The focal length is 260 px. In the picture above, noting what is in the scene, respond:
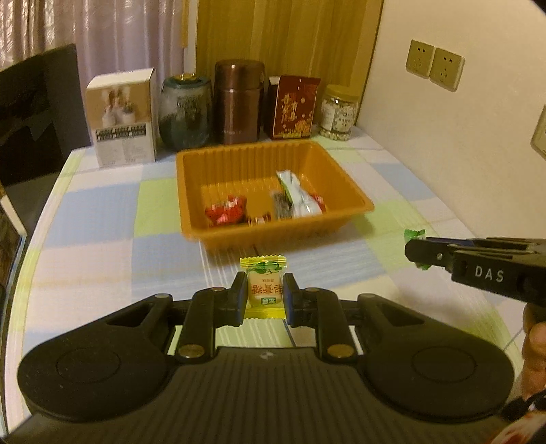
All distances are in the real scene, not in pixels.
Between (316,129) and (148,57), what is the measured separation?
0.99m

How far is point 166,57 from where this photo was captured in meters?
1.06

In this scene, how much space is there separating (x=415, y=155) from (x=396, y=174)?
87 millimetres

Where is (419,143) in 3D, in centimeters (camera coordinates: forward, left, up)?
(54.3, -38.8, 18.1)

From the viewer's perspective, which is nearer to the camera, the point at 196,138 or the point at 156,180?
the point at 156,180

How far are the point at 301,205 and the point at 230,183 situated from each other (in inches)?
6.06

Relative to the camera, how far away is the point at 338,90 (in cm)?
58.2

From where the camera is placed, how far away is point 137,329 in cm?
6.5

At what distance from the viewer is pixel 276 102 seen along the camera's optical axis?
53.5cm

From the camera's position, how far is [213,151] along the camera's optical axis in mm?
427

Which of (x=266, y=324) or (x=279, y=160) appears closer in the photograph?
(x=266, y=324)

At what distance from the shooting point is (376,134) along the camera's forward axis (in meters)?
0.69

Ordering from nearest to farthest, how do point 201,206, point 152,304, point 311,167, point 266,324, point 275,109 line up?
point 152,304, point 266,324, point 201,206, point 311,167, point 275,109

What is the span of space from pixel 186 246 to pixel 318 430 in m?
0.33

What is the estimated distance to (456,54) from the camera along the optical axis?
1.159 feet

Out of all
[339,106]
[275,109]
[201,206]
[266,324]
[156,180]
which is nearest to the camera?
[266,324]

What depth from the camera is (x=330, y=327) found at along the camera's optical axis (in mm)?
72

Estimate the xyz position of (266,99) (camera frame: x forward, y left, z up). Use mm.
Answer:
(571, 1, 279)

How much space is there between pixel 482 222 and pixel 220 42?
0.70 metres

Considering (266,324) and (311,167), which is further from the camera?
(311,167)

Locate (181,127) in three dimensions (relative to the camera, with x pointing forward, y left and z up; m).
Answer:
(0.484, 0.175, 0.181)

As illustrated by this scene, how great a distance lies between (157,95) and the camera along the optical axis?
44.8 cm

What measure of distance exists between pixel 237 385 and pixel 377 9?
83.2 centimetres
